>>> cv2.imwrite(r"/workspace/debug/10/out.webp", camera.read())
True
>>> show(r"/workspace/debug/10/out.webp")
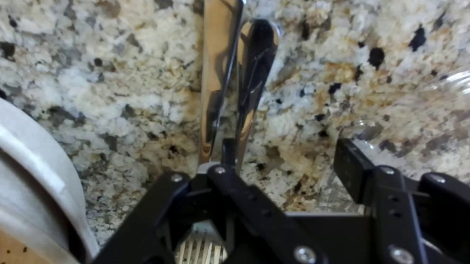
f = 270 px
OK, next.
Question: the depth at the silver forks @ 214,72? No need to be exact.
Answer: The silver forks @ 214,72 are at a depth of 6 inches.

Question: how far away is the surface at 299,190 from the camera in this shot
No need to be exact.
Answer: The camera is separated from the surface at 299,190 by 8 inches.

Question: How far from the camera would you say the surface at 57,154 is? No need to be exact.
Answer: The surface at 57,154 is at a depth of 5 inches.

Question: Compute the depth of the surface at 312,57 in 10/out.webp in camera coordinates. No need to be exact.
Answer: The distance between the camera and the surface at 312,57 in 10/out.webp comes out to 6 inches.

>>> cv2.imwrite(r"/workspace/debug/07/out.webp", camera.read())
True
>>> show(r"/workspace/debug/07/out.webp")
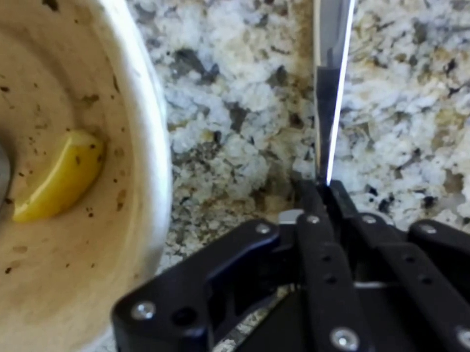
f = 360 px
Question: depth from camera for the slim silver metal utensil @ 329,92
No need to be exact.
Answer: Measured from the camera, the slim silver metal utensil @ 329,92 is 6 inches away.

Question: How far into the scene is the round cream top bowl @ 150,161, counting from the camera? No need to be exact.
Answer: The distance between the lens and the round cream top bowl @ 150,161 is 4 inches.

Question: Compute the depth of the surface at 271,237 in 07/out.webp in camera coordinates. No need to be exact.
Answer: The distance from the camera to the surface at 271,237 in 07/out.webp is 5 inches.

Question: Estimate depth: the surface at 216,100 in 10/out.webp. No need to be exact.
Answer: The estimated depth of the surface at 216,100 in 10/out.webp from the camera is 6 inches.

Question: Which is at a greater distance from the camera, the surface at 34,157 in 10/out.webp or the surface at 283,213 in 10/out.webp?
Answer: For the surface at 34,157 in 10/out.webp versus the surface at 283,213 in 10/out.webp, the deeper object is the surface at 34,157 in 10/out.webp.

